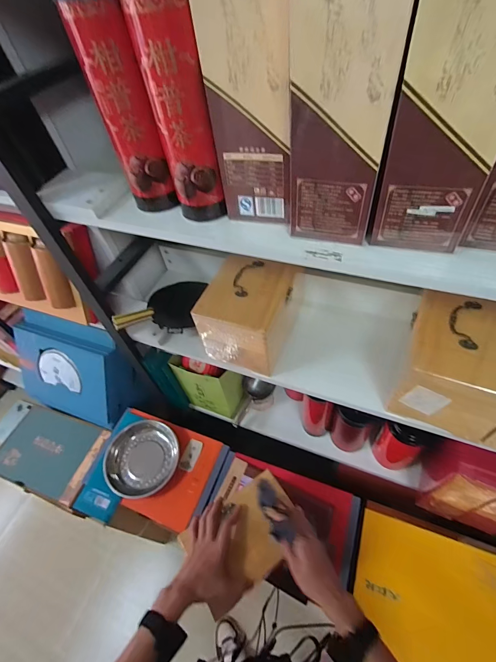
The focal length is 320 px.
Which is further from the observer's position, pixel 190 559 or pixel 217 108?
pixel 190 559

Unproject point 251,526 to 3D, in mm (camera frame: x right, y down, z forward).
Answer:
(6, 388, 642)

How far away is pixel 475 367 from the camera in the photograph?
0.46 meters

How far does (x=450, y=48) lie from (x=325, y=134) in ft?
0.35

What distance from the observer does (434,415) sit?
0.54m

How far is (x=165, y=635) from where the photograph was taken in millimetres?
500

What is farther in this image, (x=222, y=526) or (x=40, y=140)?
(x=222, y=526)

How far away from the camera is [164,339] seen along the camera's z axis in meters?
0.77

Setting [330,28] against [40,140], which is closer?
[330,28]

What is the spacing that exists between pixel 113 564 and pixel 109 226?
168.9cm

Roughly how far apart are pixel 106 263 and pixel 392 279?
62.5 centimetres

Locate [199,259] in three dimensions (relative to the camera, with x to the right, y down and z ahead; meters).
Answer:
(-0.135, -0.201, 0.906)

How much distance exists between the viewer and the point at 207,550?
1.948 feet

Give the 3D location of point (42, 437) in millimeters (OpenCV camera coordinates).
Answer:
(-672, 346, 1056)

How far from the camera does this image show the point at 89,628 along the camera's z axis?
144.4cm

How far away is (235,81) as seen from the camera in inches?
12.77

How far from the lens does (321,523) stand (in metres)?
0.75

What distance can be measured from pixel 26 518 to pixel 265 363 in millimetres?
1701

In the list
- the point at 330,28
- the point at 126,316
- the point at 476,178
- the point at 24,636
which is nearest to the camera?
the point at 330,28

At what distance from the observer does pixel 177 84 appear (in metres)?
0.34

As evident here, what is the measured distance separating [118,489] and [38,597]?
48.93 inches

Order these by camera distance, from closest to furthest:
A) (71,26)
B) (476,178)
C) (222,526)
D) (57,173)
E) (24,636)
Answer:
(476,178)
(71,26)
(57,173)
(222,526)
(24,636)

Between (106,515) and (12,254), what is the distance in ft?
2.20
